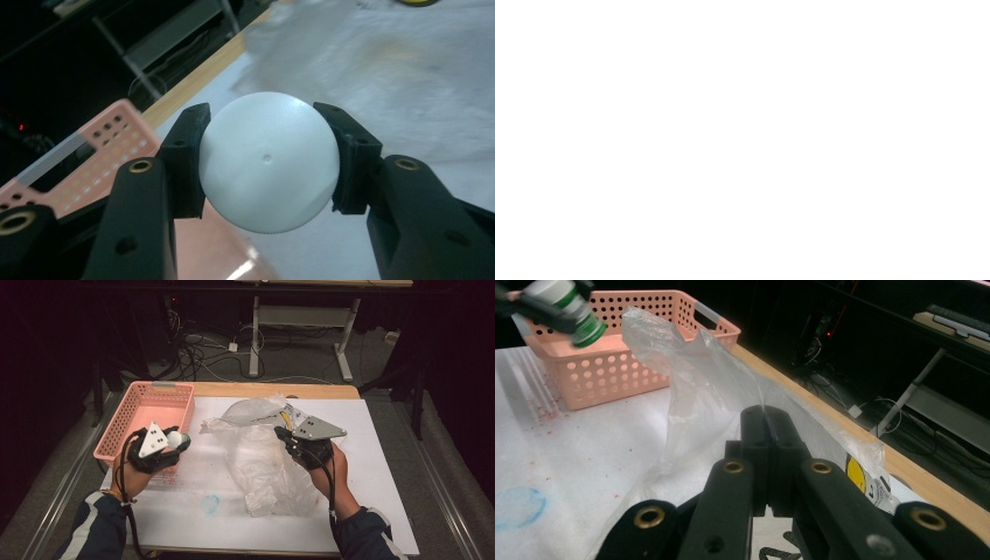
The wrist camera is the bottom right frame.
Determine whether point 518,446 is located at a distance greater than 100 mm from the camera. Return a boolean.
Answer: true
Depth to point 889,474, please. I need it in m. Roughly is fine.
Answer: Around 0.39 m.
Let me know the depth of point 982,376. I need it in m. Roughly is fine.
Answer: I'd estimate 1.18 m.
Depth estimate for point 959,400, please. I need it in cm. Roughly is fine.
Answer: Approximately 128 cm.
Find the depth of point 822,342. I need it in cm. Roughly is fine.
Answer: 185 cm, roughly.
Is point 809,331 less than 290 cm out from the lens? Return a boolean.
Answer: true
